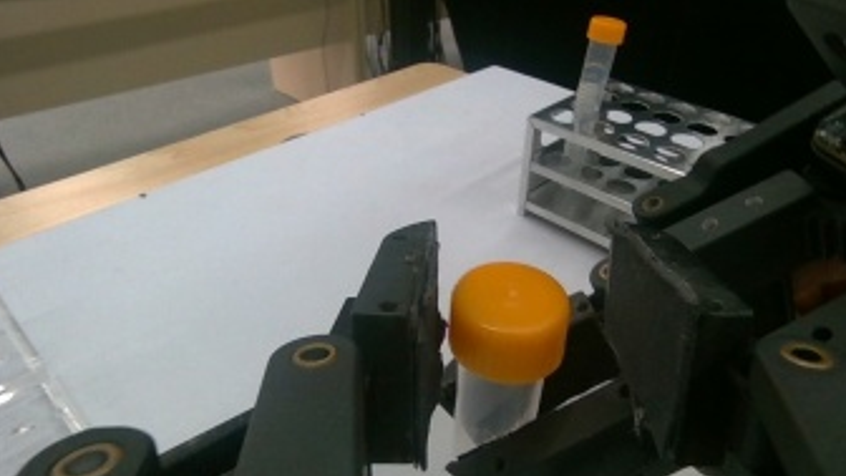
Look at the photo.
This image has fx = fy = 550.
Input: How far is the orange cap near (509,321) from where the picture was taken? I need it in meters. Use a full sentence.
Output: The orange cap near (509,321) sits 0.093 meters from the camera.
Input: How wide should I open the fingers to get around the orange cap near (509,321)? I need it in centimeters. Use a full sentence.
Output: The orange cap near (509,321) is roughly 2.1 centimeters across.
